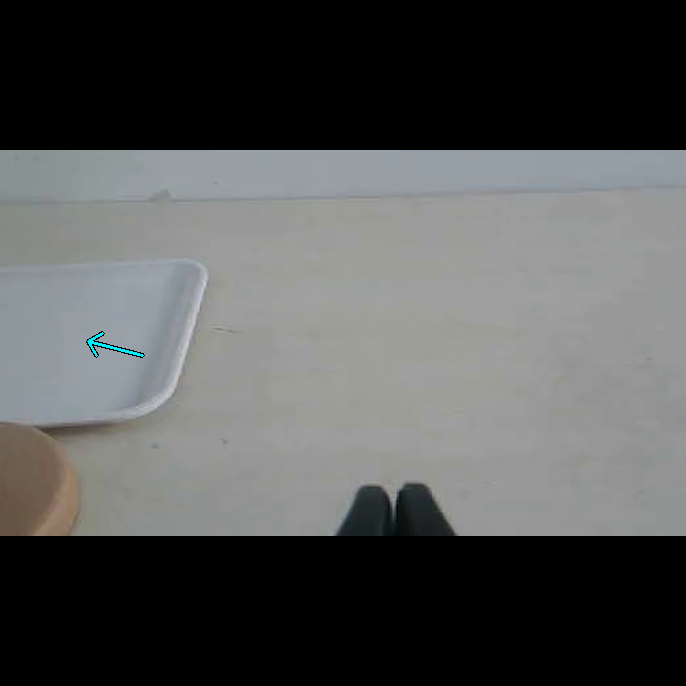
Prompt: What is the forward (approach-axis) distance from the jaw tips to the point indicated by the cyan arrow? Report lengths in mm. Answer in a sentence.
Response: The approach depth from the fingertips to the point indicated by the cyan arrow is about 349mm.

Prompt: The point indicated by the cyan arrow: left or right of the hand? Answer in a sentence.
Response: Relative to my fingers, the point indicated by the cyan arrow is on my left.

